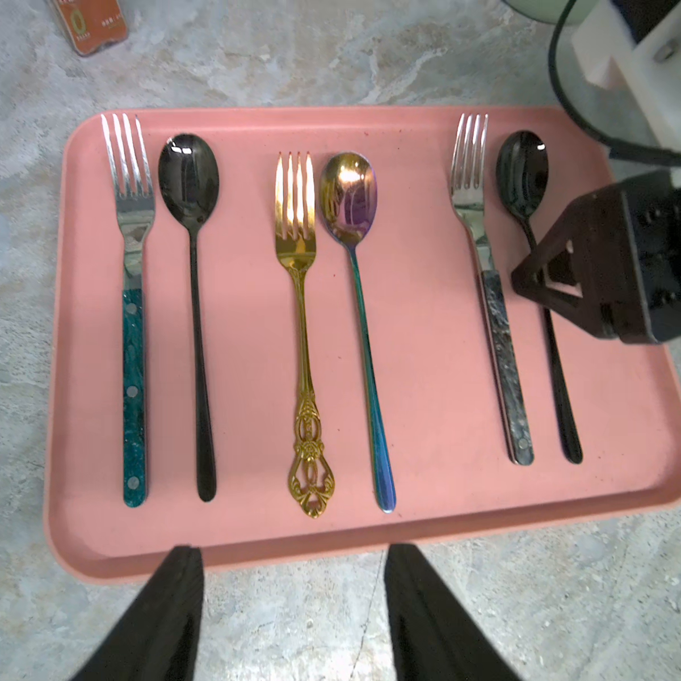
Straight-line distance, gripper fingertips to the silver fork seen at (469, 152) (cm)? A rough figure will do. approx 29 centimeters
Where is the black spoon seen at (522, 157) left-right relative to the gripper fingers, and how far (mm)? Estimate: 158 millimeters right.
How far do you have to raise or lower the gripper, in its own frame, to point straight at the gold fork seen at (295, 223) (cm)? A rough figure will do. For the arm to point straight at the gold fork seen at (295, 223), its up/down shift in the gripper frame is 4 centimeters up.
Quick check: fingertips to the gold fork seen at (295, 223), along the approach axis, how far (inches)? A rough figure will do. About 8 inches, forward only.
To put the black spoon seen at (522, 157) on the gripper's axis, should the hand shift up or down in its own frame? In the tool frame, pointing straight at the black spoon seen at (522, 157) requires the gripper to move up.
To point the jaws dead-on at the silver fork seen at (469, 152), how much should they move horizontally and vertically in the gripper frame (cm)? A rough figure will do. To center the silver fork seen at (469, 152) on the tool axis, the gripper moves 13 centimeters right and 8 centimeters up.
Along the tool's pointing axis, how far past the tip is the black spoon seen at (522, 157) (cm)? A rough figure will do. Roughly 23 centimeters.
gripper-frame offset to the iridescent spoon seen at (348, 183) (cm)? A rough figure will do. Shift 3 centimeters right, 6 centimeters up and 20 centimeters forward.
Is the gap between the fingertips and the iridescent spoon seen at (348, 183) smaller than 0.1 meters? no
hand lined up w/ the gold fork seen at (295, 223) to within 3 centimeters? no
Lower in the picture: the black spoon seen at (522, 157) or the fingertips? In the picture, the fingertips appear lower than the black spoon seen at (522, 157).
